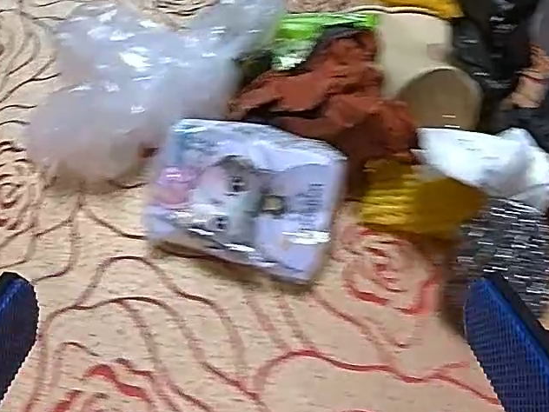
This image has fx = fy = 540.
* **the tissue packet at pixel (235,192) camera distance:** 8.4 in
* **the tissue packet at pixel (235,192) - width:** 2.9 in
